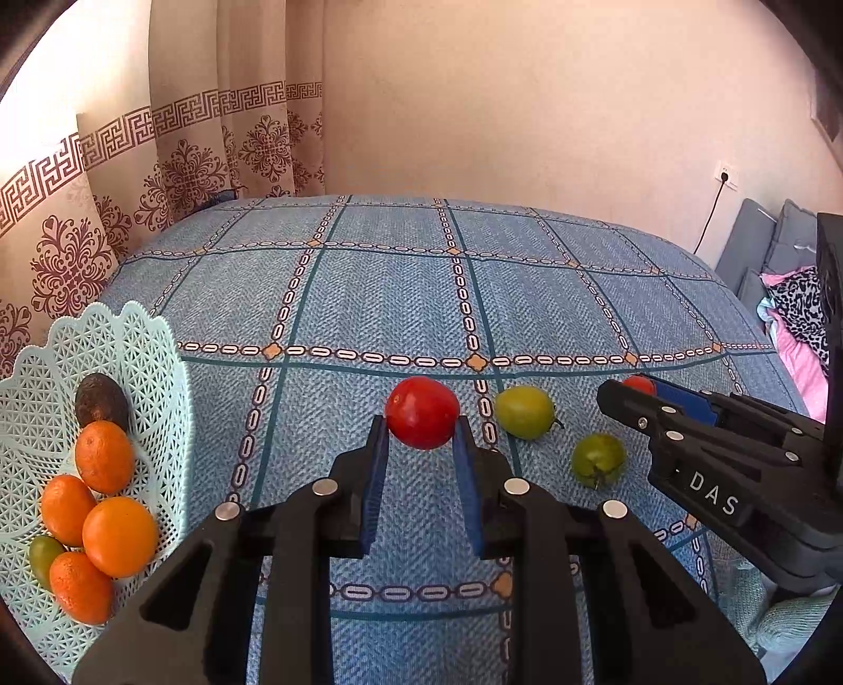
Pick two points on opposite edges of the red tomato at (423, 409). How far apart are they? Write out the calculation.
Actual size ≈ 2.6 cm
Endpoints: (407, 445), (436, 381)
Size in the image = √((436 − 407)² + (445 − 381)²) = 70 px
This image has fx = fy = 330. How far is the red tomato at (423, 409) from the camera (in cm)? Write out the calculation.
Distance = focal length × actual size / size in the image = 330 × 2.6 / 70 = 12.3 cm
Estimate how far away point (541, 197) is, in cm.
94.8
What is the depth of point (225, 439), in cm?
14.8
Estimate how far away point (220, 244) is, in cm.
28.1
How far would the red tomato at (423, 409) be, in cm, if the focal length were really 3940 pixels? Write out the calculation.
Distance = focal length × actual size / size in the image = 3940 × 2.6 / 70 = 146.3 cm
